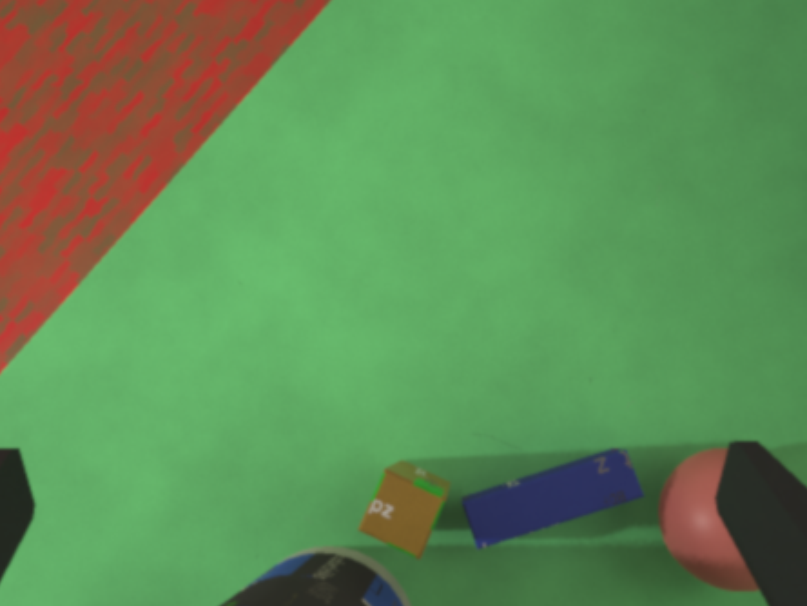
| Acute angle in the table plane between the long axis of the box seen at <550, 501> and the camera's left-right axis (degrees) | 18° |
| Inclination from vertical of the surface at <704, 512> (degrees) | 51° |
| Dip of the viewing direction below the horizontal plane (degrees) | 80° |
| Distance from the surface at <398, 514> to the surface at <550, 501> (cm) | 6 cm |
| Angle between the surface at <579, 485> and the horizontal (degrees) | 0° |
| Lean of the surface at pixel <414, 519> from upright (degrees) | 90° |
